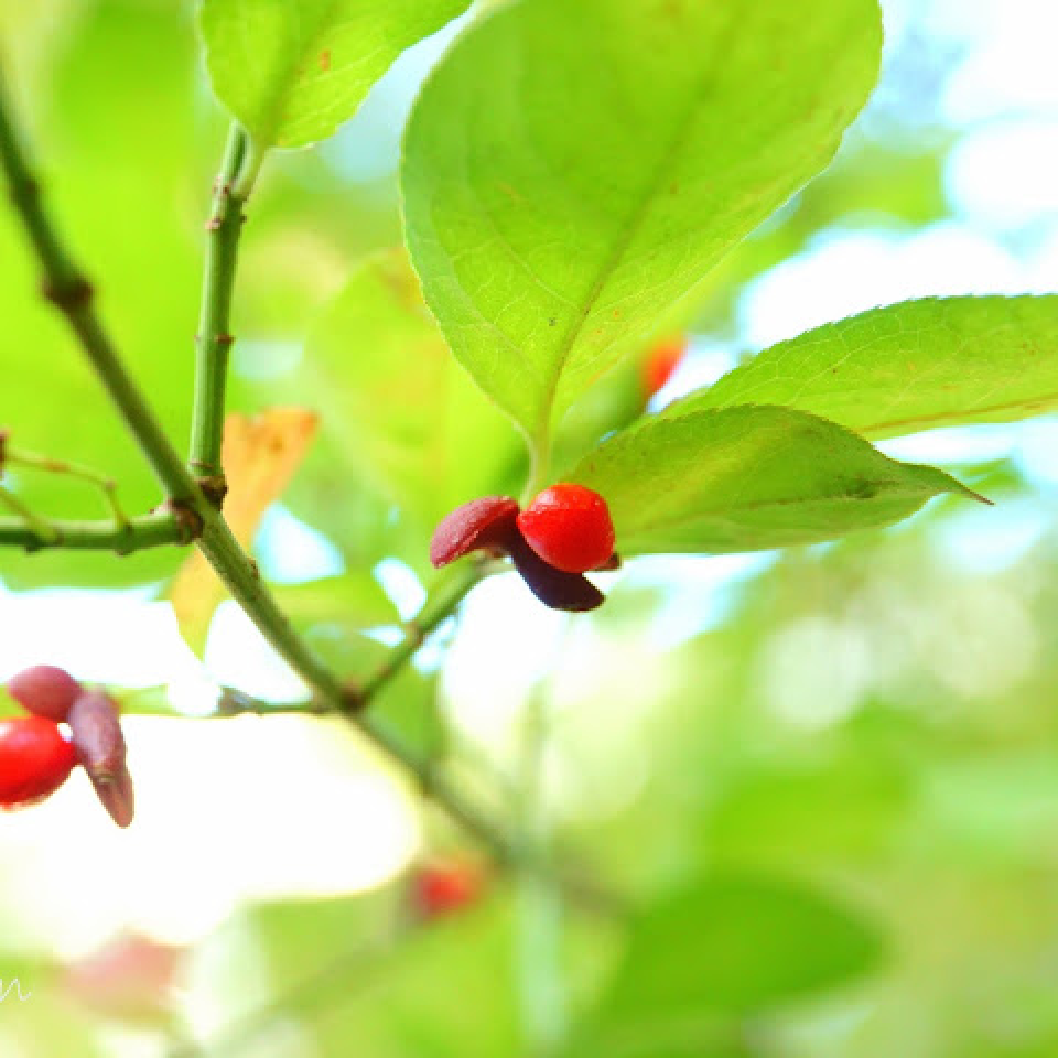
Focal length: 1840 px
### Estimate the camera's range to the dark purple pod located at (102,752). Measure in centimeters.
9.9 centimeters

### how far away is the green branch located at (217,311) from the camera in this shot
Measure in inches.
3.8 inches

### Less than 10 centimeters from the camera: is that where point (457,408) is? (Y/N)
N

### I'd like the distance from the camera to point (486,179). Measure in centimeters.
9.1 centimeters

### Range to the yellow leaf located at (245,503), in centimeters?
11.5 centimeters

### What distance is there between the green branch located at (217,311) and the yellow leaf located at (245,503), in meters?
0.021 meters

